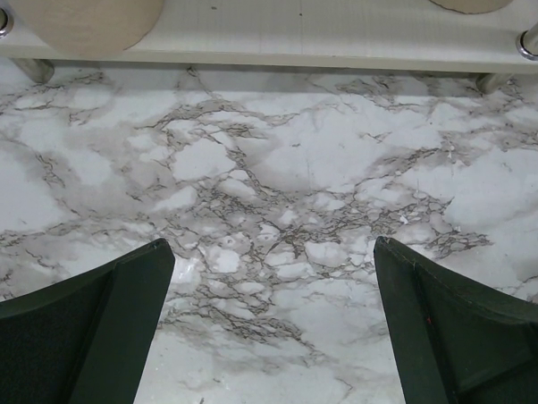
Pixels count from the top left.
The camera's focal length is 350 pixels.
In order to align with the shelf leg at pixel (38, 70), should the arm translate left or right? Left, I think.
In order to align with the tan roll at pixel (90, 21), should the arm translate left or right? Left, I think.
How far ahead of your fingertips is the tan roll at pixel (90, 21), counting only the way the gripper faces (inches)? About 6.8 in.
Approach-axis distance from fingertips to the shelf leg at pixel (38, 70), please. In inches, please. 8.8 in or so.
